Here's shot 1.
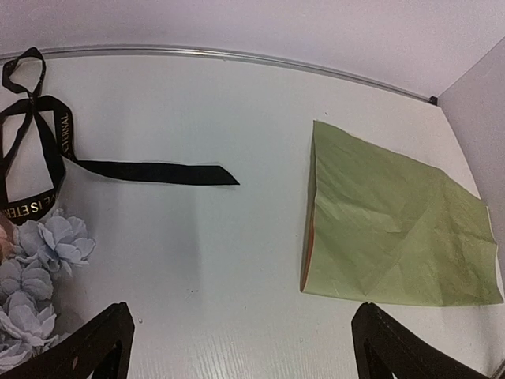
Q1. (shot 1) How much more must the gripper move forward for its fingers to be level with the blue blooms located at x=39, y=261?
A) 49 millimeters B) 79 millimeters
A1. B

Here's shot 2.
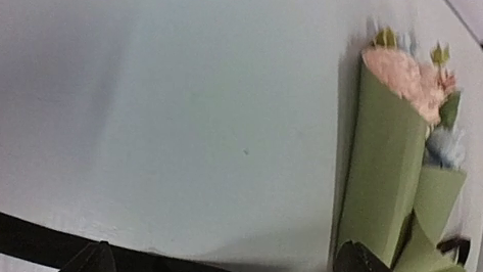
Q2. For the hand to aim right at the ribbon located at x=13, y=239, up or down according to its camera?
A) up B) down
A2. B

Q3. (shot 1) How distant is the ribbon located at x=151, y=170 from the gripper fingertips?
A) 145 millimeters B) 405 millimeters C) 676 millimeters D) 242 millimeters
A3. D

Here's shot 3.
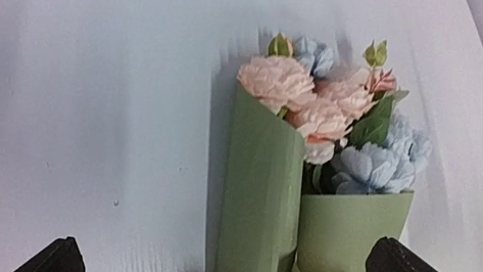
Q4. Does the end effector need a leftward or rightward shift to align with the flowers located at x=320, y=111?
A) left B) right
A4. B

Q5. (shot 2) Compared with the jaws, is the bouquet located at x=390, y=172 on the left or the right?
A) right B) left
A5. A

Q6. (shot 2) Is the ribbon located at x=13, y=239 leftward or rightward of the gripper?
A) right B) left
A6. B

